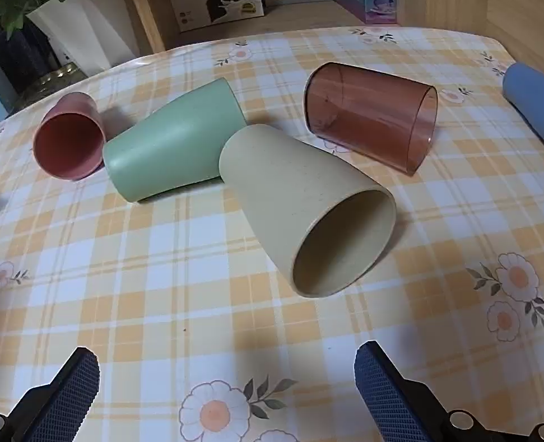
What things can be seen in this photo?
Several colored cups, a patterned tablecloth and gripper fingers.
Say which is more distant from the camera: the beige cup at pixel 314,213 or the surface at 340,68.
surface at 340,68
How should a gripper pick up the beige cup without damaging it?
Grip its sides gently, without squeezing hard.
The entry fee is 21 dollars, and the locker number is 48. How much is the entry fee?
The entry fee is 21 dollars.
Could you work out the distance between the surface at 10,263 and the beige cup at pixel 314,213 (meters)? Digits only.
0.266
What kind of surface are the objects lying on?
A table with a checked, floral cloth.
